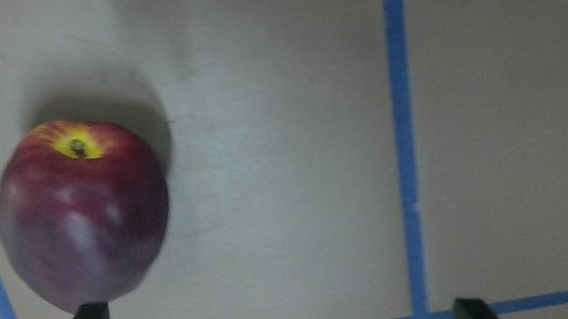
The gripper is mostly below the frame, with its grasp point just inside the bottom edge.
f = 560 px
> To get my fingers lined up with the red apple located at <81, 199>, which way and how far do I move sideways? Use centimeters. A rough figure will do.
7 centimeters to the left
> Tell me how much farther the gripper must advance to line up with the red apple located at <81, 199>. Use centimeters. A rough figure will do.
Roughly 7 centimeters
